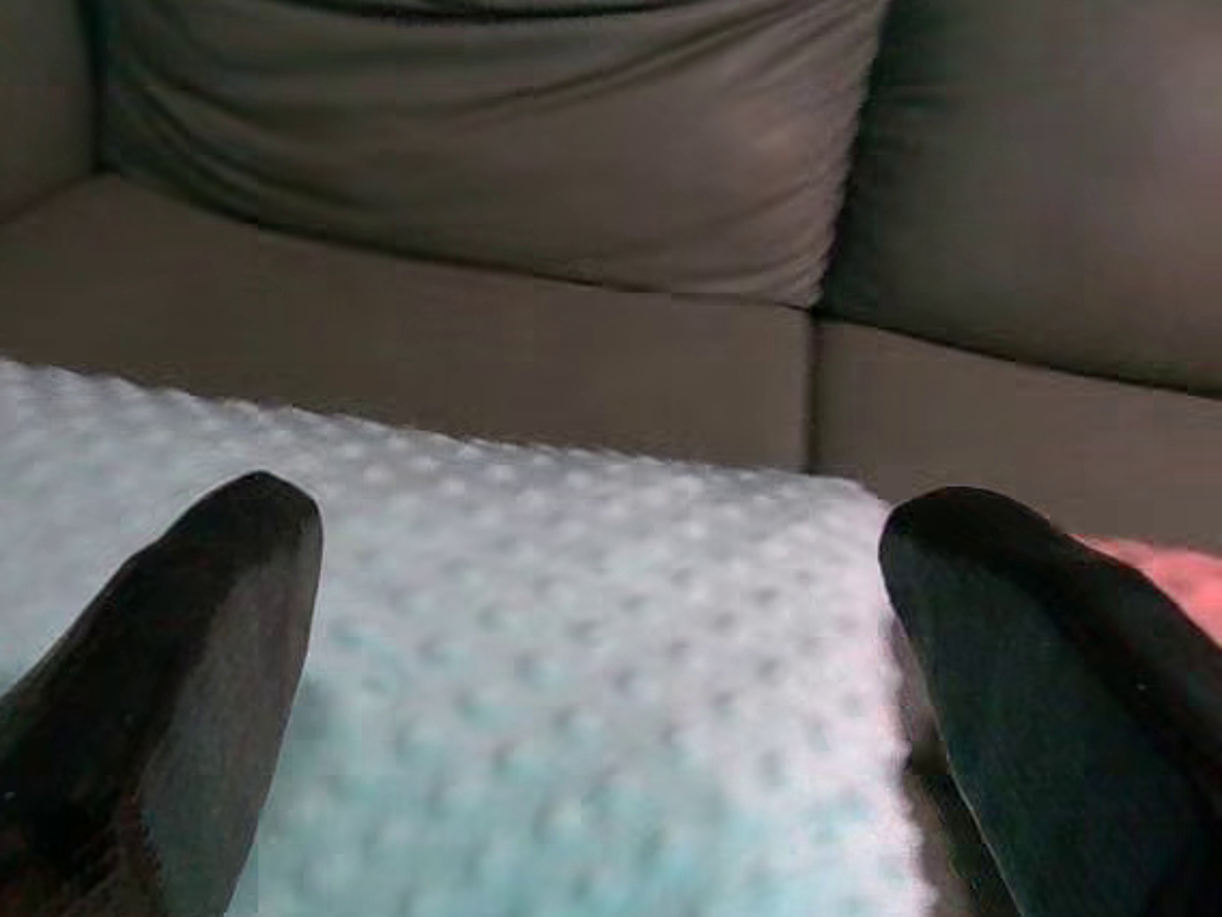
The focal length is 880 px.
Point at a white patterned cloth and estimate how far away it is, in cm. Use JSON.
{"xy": [592, 743], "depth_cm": 23.0}
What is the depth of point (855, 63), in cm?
52.0
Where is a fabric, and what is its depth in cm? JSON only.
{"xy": [627, 119], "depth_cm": 50.8}
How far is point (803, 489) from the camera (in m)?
0.32
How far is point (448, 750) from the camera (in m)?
0.23
